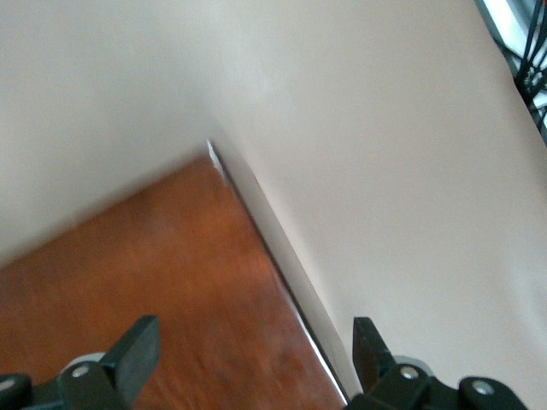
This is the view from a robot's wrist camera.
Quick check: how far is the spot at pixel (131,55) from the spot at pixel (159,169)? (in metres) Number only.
0.159
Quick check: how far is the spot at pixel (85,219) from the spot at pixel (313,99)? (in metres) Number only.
0.310
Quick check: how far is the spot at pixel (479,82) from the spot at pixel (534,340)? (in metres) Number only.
0.343
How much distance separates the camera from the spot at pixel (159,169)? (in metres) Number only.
0.444
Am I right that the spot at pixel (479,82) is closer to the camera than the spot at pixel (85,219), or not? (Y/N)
N.
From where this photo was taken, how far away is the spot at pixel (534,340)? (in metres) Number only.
0.429
